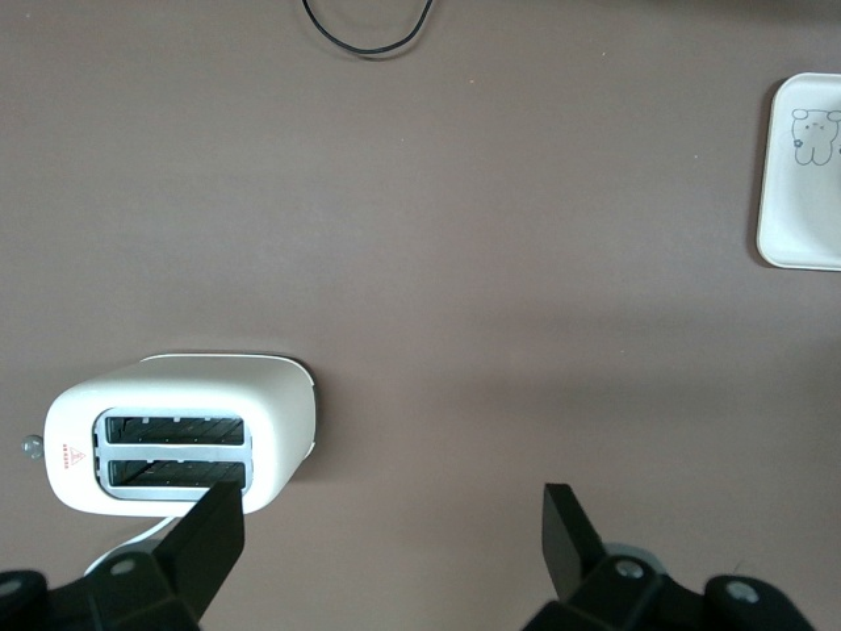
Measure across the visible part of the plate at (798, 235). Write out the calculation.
Physical span ≈ 22.0 cm
Edges: (798, 75), (798, 267)
Span in the image = 267 − 75 = 192 px
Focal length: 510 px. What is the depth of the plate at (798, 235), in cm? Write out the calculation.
Distance from the camera = focal length × physical span ÷ span in the image = 510 × 22.0 ÷ 192 = 58.4 cm
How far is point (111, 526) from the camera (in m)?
0.637
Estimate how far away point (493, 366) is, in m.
0.618
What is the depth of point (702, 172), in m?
0.597
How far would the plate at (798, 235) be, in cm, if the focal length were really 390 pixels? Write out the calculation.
Distance from the camera = focal length × physical span ÷ span in the image = 390 × 22.0 ÷ 192 = 44.7 cm
